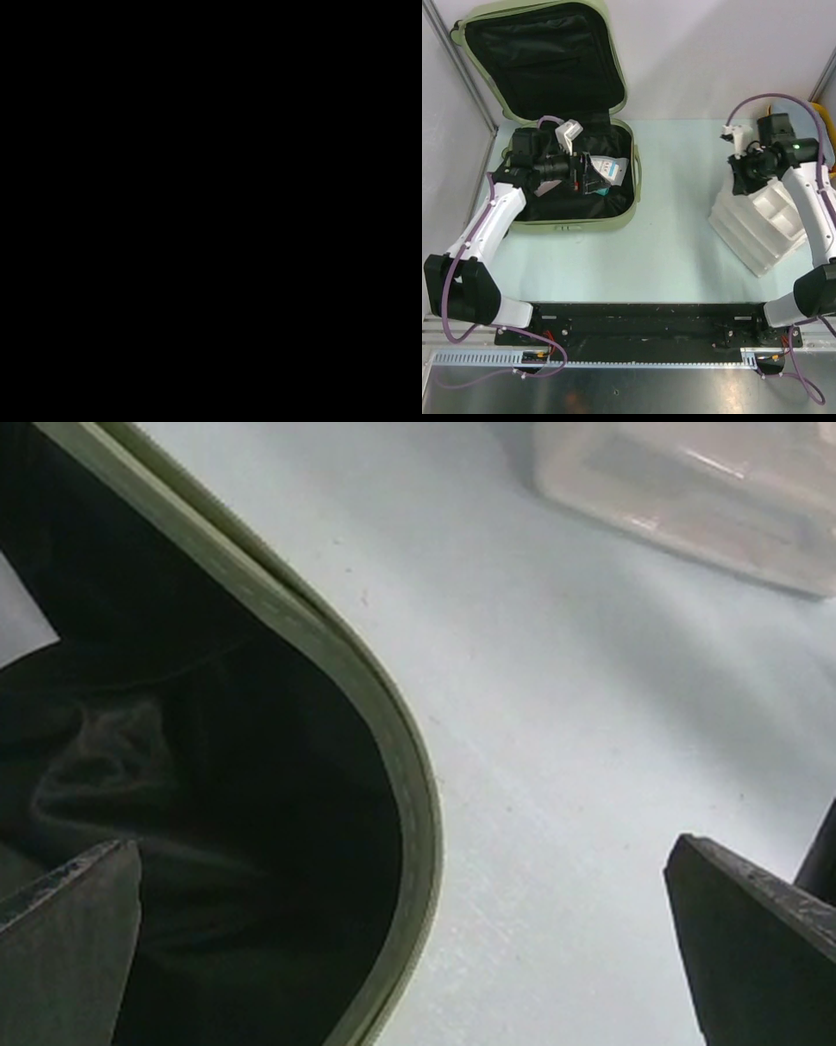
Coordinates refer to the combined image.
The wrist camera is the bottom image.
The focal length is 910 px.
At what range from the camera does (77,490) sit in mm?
296

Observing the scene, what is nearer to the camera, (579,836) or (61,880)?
(61,880)

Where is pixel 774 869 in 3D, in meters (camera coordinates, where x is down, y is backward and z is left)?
(0.077, -0.512, -0.202)

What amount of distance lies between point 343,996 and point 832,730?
40.9 cm

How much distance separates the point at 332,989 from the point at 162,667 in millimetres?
126

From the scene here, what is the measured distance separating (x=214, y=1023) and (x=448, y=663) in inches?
8.31

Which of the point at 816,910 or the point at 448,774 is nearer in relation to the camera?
the point at 816,910

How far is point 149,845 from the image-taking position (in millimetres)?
328

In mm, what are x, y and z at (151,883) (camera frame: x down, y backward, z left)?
(54, -328, 97)

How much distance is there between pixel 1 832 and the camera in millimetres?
310

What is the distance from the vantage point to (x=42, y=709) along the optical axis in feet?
1.015

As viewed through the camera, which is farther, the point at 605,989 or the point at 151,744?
the point at 605,989

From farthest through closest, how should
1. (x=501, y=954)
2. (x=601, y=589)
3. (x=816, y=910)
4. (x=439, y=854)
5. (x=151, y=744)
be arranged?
(x=601, y=589), (x=501, y=954), (x=151, y=744), (x=439, y=854), (x=816, y=910)

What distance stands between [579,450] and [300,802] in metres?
0.255

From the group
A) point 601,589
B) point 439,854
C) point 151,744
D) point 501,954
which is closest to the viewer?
point 439,854

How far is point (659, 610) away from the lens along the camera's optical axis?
0.520m

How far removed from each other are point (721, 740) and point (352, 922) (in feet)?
0.967

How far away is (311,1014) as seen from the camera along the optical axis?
0.932 feet

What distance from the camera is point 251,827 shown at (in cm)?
34.4

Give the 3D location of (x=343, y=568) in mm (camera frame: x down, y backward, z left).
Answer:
(-79, -432, 35)

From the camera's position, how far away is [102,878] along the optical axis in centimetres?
12.8

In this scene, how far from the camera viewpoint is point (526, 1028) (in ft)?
1.363

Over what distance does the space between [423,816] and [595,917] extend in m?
0.192
